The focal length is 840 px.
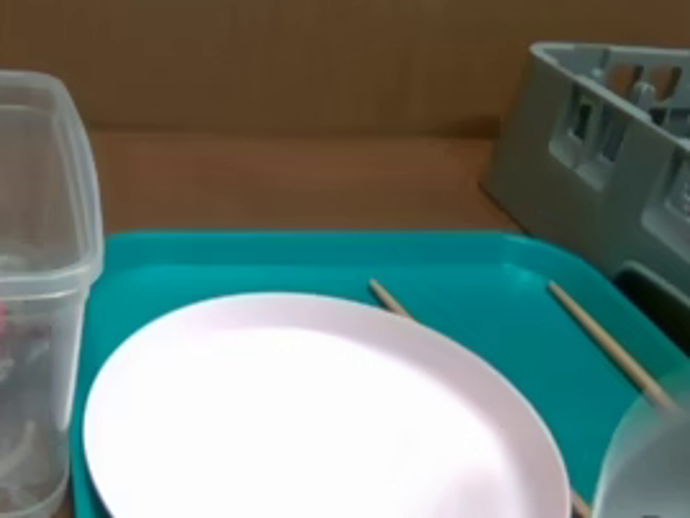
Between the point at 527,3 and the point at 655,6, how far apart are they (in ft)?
0.368

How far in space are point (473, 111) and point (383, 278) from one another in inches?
10.43

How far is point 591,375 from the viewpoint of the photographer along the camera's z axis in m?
0.432

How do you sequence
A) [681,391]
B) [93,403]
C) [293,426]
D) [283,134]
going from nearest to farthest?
[93,403] → [293,426] → [681,391] → [283,134]

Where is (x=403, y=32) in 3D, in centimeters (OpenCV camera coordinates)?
(4.2, -17.0, 63.6)

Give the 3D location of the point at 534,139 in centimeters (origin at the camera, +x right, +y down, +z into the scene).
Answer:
(12.1, -7.8, 56.8)

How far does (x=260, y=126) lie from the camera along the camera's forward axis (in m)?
0.638

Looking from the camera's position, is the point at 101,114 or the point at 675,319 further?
the point at 101,114

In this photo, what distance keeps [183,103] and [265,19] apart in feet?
0.280

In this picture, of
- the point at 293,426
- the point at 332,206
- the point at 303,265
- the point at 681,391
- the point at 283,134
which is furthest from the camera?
the point at 283,134

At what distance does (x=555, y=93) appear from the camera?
21.65 inches

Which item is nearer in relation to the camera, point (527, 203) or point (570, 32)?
point (527, 203)

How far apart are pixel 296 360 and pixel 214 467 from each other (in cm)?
8.1

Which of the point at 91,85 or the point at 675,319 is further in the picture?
the point at 91,85

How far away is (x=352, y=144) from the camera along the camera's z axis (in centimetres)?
64.8

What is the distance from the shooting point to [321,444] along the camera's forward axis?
34.2 cm

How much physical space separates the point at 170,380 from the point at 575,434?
0.181m

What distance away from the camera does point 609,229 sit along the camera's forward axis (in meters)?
0.499

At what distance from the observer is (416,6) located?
0.629 m

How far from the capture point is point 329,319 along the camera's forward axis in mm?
403

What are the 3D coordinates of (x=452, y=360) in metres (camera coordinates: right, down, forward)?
(0.047, 0.046, 0.390)

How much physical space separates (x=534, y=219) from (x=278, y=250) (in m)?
0.188

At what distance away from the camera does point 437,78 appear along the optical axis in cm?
66.5
